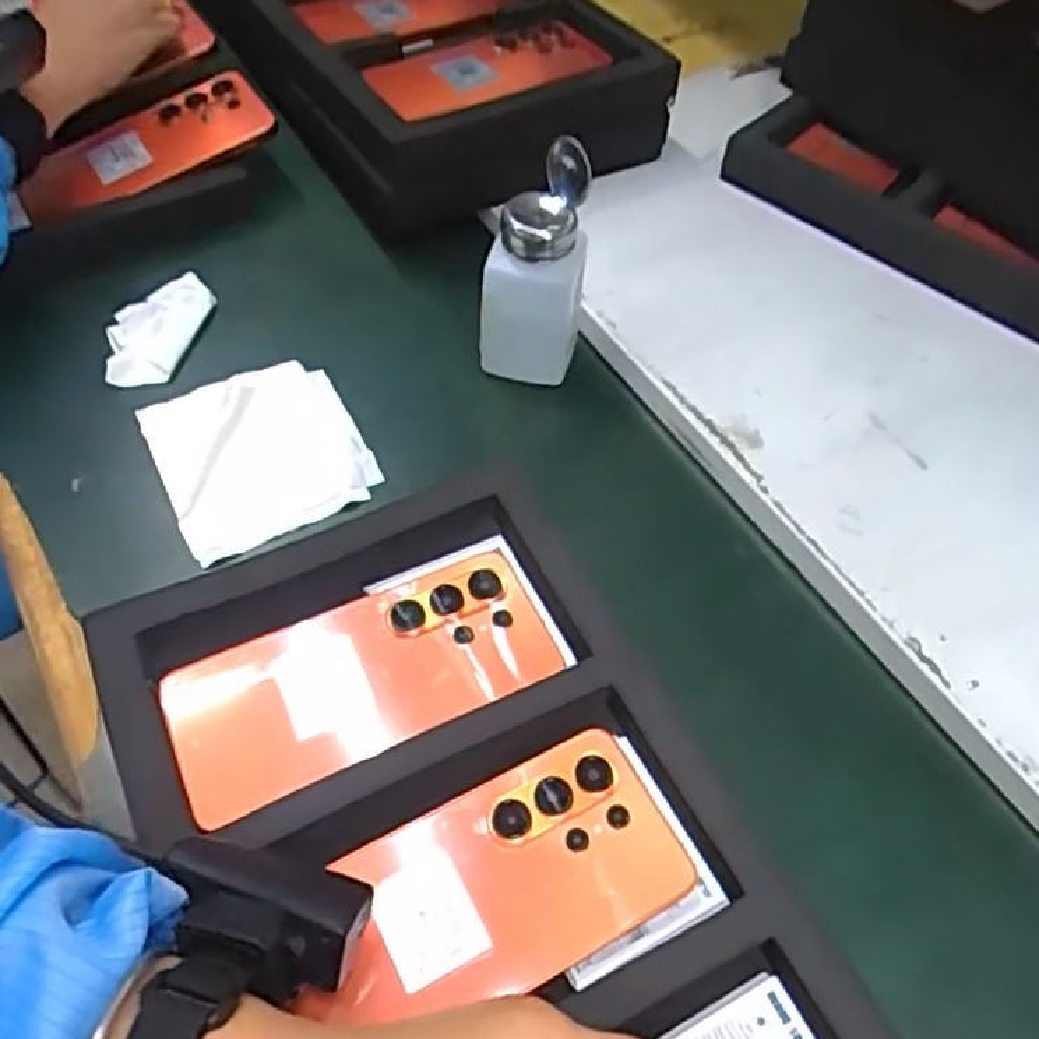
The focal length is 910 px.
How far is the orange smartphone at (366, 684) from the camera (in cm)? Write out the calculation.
Edge pixels: (177, 761), (538, 595)
Actual size parallel to the image plane ≈ 17.8 cm
Apparent size = √((538 − 177)² + (761 − 595)²) = 397 px
Distance from the camera = focal length × actual size ÷ apparent size = 910 × 17.8 ÷ 397 = 40.8 cm
